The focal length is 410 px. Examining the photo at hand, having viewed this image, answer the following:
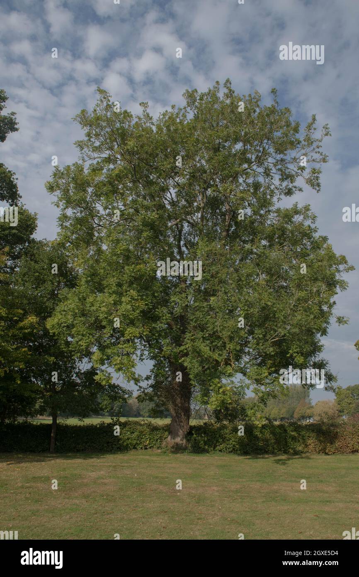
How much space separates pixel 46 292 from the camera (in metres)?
23.2

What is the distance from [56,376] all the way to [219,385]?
1008cm

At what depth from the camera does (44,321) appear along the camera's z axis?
910 inches

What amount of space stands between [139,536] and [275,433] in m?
16.8

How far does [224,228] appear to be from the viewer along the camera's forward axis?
77.8ft

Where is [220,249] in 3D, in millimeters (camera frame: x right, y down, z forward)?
(2053, -1950, 20172)

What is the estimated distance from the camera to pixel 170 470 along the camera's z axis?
17.7 m

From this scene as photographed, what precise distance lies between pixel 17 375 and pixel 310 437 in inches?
663

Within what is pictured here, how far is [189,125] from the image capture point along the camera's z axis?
22203 mm

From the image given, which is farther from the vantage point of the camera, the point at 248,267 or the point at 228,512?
the point at 248,267

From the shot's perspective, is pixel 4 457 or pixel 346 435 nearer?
pixel 4 457

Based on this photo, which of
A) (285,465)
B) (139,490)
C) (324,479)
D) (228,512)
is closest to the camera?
(228,512)

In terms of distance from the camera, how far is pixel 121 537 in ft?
27.9

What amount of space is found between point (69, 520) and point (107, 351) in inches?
340

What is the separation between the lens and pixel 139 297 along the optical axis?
18.3 m

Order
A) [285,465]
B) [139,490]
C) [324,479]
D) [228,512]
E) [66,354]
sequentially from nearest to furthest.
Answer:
[228,512] < [139,490] < [324,479] < [285,465] < [66,354]

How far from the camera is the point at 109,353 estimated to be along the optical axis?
58.4ft

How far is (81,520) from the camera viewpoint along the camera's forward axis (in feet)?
32.1

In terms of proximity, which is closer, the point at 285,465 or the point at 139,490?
the point at 139,490

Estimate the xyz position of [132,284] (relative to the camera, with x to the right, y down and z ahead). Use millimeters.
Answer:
(-2215, -166, 19078)

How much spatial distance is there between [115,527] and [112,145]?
19353 millimetres

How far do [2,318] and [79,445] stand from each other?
8990mm

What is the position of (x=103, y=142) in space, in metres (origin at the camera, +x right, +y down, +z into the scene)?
(-4.27, -8.25, 22.89)
